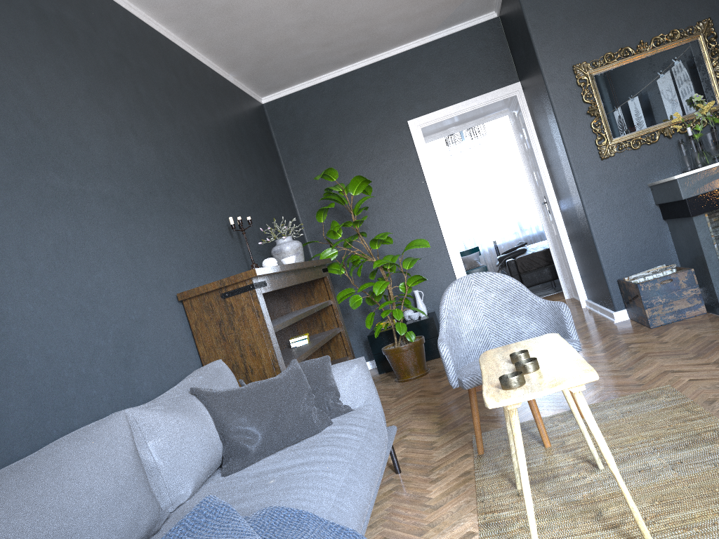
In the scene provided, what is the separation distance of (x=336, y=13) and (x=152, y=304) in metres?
3.05

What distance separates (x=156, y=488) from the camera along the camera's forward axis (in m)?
2.09

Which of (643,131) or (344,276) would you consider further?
(344,276)

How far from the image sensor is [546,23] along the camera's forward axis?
488cm

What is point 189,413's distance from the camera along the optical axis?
2272 millimetres

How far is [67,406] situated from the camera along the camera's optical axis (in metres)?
2.23

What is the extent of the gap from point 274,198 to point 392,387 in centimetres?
206

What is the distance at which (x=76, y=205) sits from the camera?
266 cm

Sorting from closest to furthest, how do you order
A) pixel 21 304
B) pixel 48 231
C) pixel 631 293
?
pixel 21 304, pixel 48 231, pixel 631 293

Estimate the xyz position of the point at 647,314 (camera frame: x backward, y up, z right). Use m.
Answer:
(-4.34, -0.24, 2.01)

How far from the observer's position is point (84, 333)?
2449 millimetres

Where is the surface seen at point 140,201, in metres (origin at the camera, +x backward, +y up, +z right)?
(-3.22, 0.40, -1.14)

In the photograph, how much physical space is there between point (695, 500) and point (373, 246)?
11.7 ft

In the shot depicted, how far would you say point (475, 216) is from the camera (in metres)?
10.7

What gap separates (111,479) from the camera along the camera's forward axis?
1.73 meters

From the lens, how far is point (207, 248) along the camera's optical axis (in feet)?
12.8

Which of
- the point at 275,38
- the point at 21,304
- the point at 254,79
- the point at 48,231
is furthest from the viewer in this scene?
the point at 254,79

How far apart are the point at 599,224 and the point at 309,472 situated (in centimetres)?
368

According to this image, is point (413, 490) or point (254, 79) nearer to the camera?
point (413, 490)

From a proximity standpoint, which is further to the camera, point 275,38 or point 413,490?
point 275,38

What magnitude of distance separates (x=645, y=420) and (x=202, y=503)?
1.96 metres

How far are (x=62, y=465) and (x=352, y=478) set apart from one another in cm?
88

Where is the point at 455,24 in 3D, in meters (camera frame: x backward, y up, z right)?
(-6.04, 2.47, 0.93)
